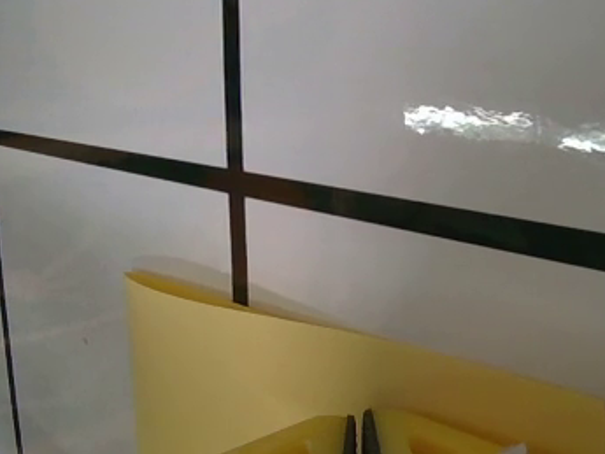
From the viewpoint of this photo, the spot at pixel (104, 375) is 6 inches away.
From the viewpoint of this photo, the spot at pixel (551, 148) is 3 inches away.
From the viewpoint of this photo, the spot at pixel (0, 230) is 7 inches away.
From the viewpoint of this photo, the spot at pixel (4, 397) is 8 inches away.
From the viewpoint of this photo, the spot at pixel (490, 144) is 3 inches away.
